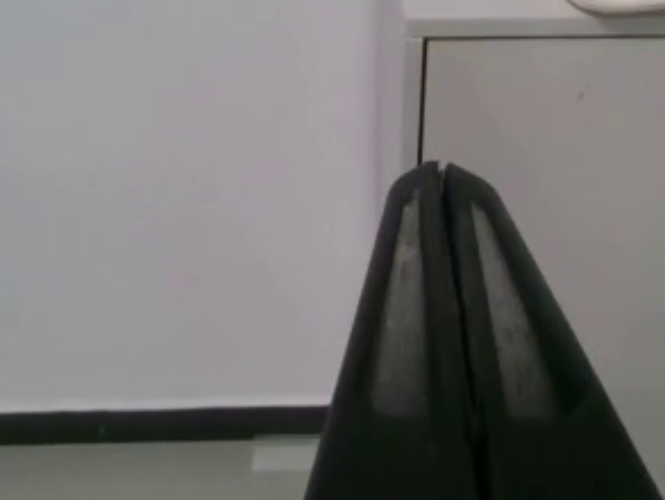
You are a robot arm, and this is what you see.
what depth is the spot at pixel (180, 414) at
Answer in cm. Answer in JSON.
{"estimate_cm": 106.8}
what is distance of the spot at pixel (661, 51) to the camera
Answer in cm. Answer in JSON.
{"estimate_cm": 39.6}
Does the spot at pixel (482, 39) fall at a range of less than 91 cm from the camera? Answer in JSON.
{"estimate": true}
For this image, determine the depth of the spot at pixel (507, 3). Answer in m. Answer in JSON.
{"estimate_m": 0.391}
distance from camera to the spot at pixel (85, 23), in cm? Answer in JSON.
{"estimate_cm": 70.1}
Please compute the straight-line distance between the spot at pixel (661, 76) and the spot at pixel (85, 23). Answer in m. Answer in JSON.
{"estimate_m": 0.527}
